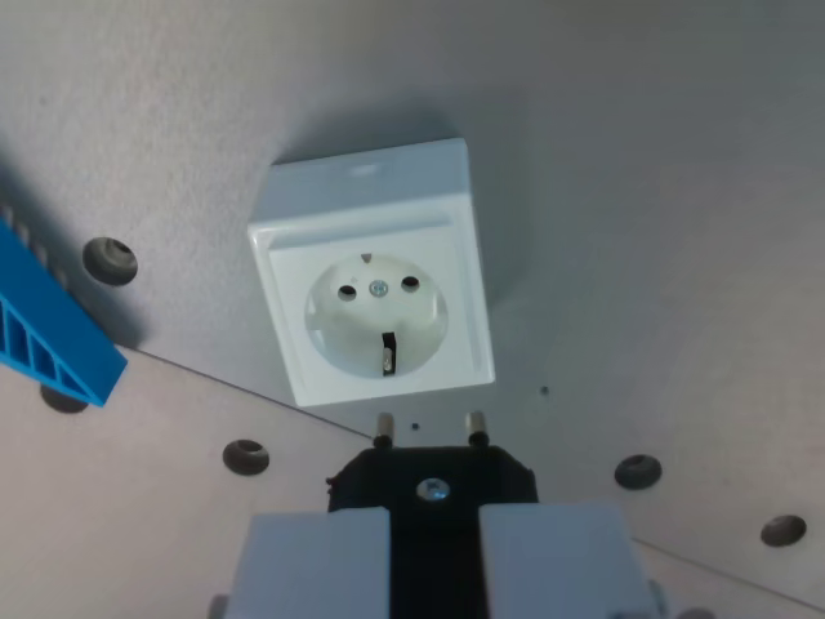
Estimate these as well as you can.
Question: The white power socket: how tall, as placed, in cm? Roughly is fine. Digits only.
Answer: 5

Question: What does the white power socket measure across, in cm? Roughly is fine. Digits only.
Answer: 6

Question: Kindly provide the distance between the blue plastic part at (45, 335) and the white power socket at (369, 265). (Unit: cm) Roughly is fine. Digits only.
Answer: 10

